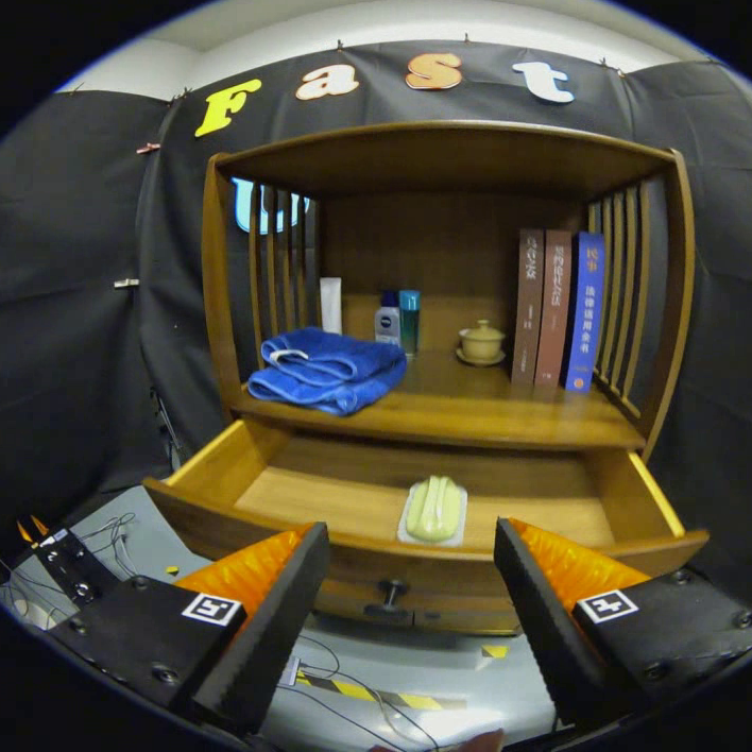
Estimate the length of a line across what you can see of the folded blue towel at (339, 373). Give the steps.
Actual size: about 19.6 cm
Endpoints: (262, 357), (395, 386)
Apparent size = sqrt((395 - 262)^2 + (386 - 357)^2) = 136 px
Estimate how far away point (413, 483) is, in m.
0.454
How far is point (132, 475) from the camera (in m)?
1.172
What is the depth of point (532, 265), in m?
0.455
